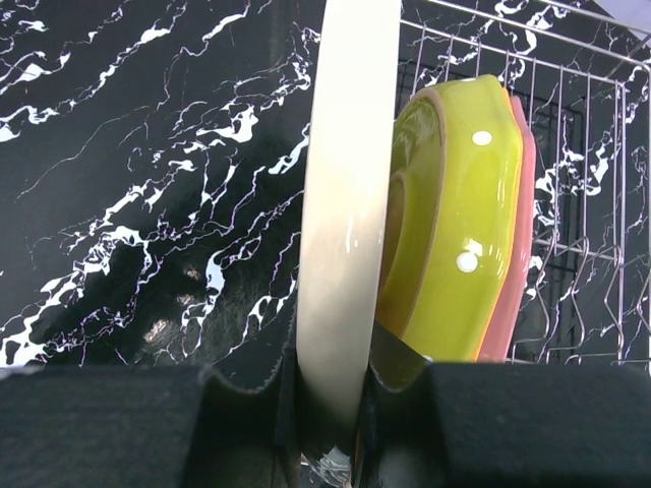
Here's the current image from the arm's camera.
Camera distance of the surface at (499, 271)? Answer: 128 mm
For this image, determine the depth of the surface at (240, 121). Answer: 366 mm
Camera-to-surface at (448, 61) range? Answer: 413 mm
